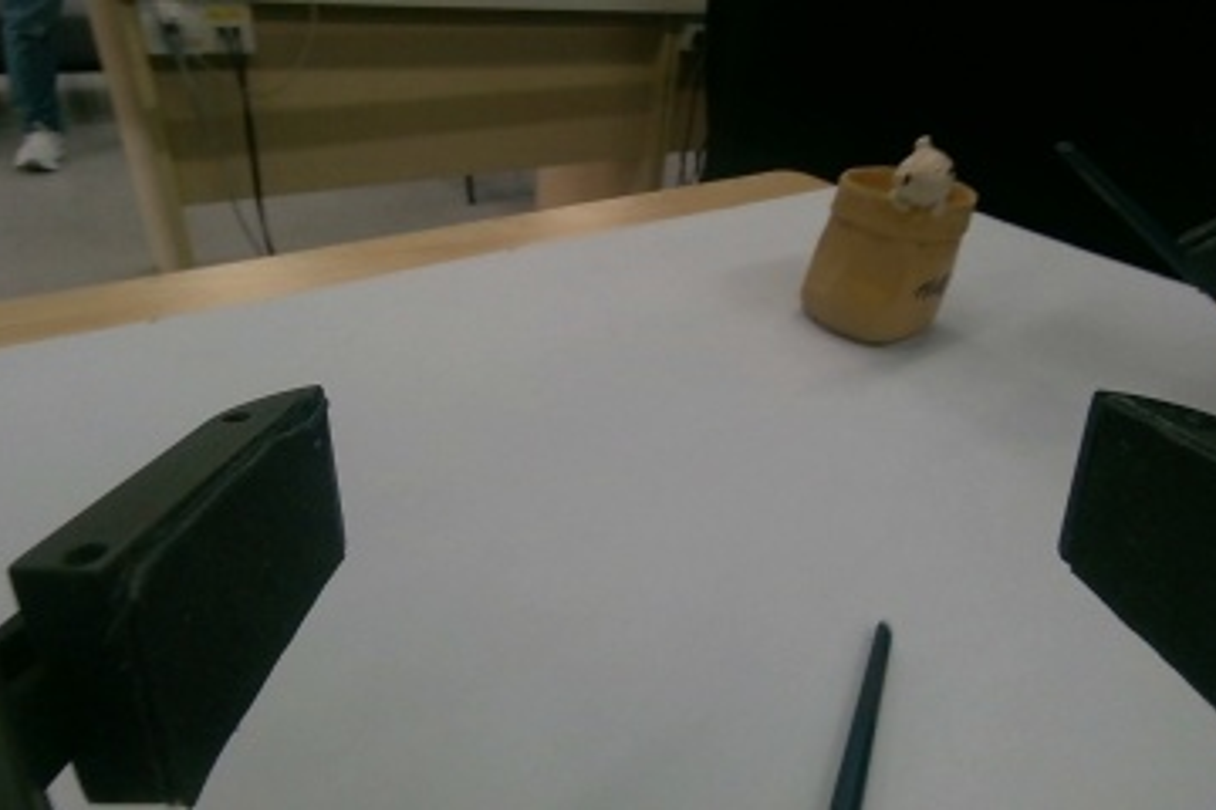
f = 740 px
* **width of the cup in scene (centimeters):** 7
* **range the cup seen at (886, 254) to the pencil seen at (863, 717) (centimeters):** 25
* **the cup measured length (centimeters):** 10
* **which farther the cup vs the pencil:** cup
